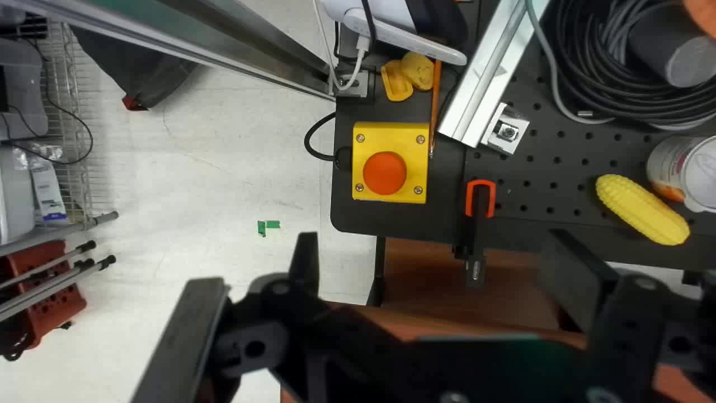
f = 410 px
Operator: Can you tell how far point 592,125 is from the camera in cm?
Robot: Around 39 cm
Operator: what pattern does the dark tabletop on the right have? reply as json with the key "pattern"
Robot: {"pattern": "grid of small round holes"}
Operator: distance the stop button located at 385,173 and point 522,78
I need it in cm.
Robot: Around 17 cm
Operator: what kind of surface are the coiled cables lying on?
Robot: a black board with holes
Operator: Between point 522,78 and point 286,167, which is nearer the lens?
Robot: Point 522,78
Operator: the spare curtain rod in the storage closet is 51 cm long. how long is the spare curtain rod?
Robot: the spare curtain rod is 51 cm long.
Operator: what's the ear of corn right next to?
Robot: a can with a white label
